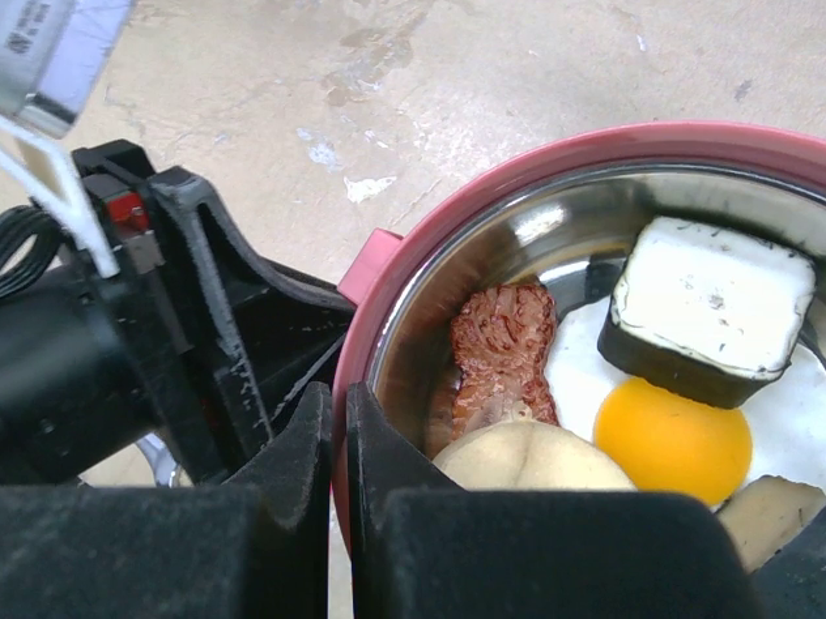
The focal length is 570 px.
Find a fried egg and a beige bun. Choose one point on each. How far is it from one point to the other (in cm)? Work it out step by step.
Fried egg: at (685, 430), depth ≈ 14.7 cm
Beige bun: at (529, 464), depth ≈ 13.6 cm
Difference in the image plane ≈ 4.5 cm
Depth difference = 14.7 - 13.6 = 1.1 cm
Straight-line distance = sqrt(difference in the image plane^2 + depth difference^2) = sqrt(4.5^2 + 1.1^2) = 4.6 cm
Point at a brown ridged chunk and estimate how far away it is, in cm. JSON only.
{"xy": [498, 349], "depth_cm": 15.8}
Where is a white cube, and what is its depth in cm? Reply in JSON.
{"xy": [715, 299], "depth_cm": 14.0}
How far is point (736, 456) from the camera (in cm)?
14.4
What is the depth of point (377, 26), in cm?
34.0
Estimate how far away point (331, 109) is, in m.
0.343
